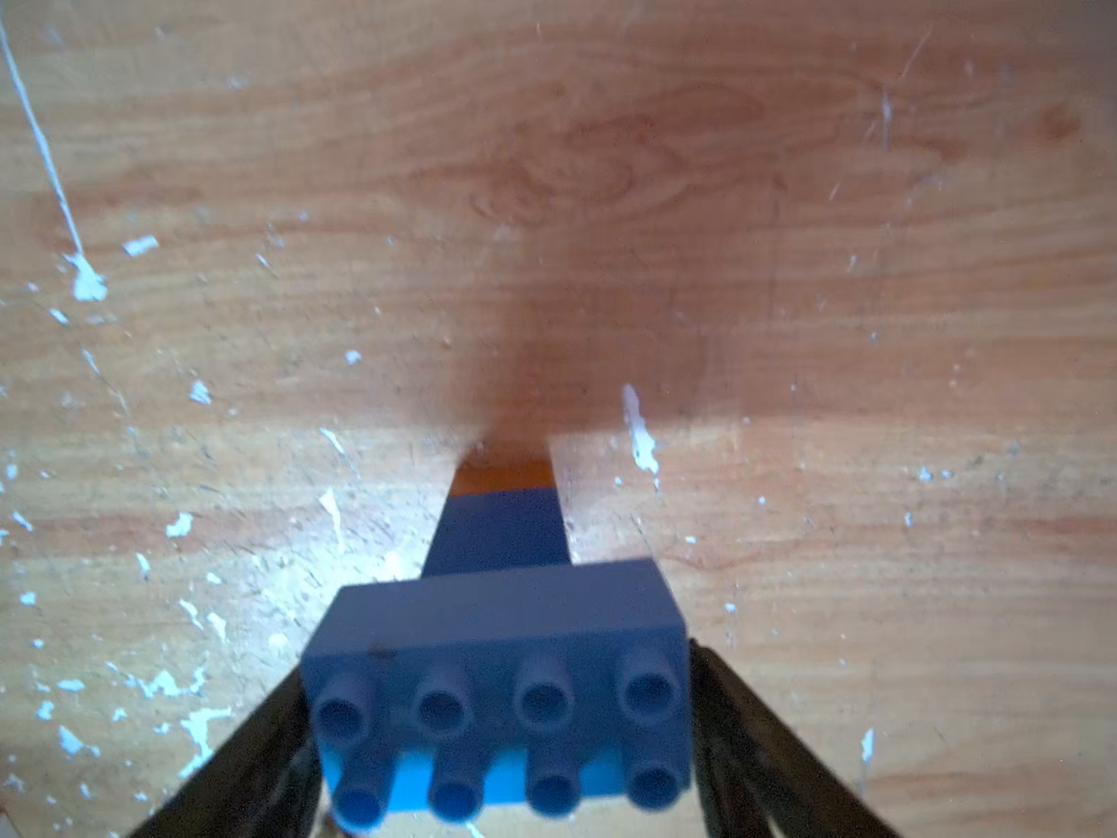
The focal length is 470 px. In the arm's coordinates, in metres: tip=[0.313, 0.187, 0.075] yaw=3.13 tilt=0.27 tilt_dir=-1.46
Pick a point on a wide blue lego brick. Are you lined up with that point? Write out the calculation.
Wide blue lego brick: at (497, 688)
Where the gripper would land: (512, 676)
Error right in the picture ≈ -0.001 m
Error up in the picture ≈ 0.012 m, ignoring height (the point only appears below the landing spot because of the viewpoint)
Picture right, in the arm's axes = (cos(yaw), sin(yaw)) = (cos(3.13), sin(3.13)) = (-1.000, 0.012)
Picture up, in the arm's axes = (-sin(yaw), cos(yaw)) = (-0.012, -1.000)
Move = error right × picture right + error up × picture up = -0.001 × (-1.000, 0.012) + 0.012 × (-0.012, -1.000) = (0.001, -0.012) m
Target = tip + move = (0.313, 0.187) + (0.001, -0.012) = (0.314, 0.175) m
Length of the move = √(0.001² + (-0.012)²) = 0.012 m
Lined up (within 0.02 m)? 0.012 < 0.02, so yes
